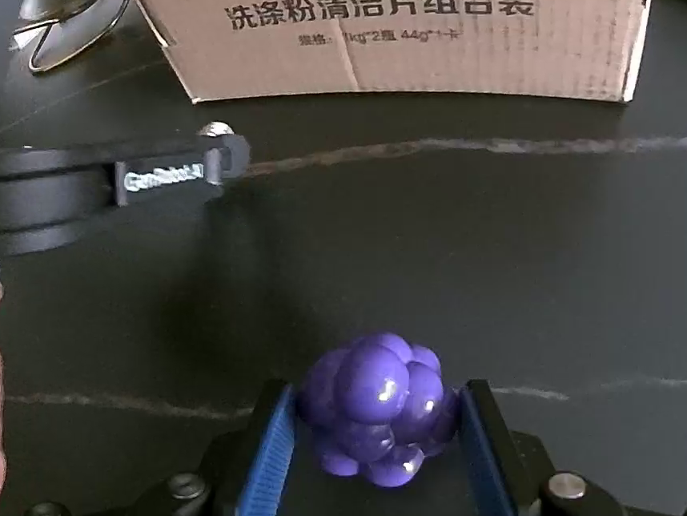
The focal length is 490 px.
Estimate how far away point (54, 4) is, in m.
0.302
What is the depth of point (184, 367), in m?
0.172
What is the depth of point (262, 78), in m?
0.235
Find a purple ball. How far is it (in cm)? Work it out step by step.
Pixel: (370, 376)
Edges: (362, 422), (381, 345)
Size in pixels = √((381 - 362)² + (422 - 345)²) = 79 px
Actual size ≈ 1.7 cm
Depth = focal length · actual size / size in pixels = 490 · 1.7 / 79 = 10.5 cm
